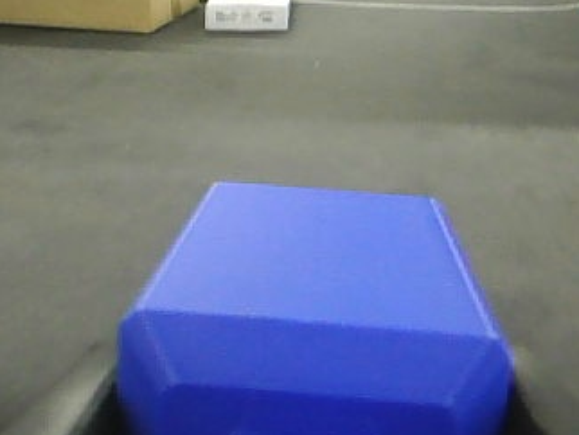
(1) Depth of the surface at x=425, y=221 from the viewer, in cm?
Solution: That's 14.8 cm.
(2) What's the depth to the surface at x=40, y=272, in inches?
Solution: The camera is 27.8 in from the surface at x=40, y=272.
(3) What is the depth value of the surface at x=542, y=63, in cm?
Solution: Approximately 129.9 cm.
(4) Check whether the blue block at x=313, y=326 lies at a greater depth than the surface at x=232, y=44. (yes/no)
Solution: no
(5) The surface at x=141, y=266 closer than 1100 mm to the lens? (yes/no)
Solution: yes
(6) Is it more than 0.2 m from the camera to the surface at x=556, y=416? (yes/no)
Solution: no
